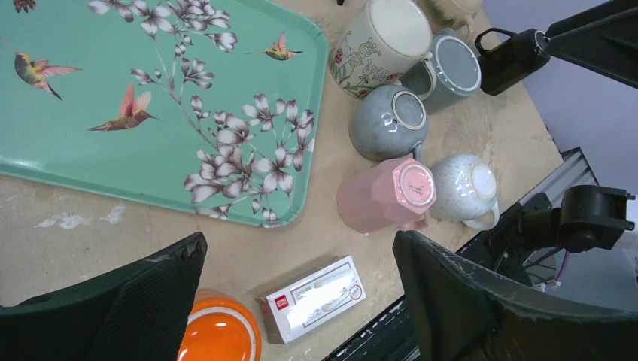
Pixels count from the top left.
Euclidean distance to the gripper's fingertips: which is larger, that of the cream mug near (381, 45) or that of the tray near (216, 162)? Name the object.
the cream mug
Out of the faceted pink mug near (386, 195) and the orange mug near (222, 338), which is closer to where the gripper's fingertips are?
the orange mug
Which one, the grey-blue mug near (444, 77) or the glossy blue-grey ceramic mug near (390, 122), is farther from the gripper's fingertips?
the grey-blue mug
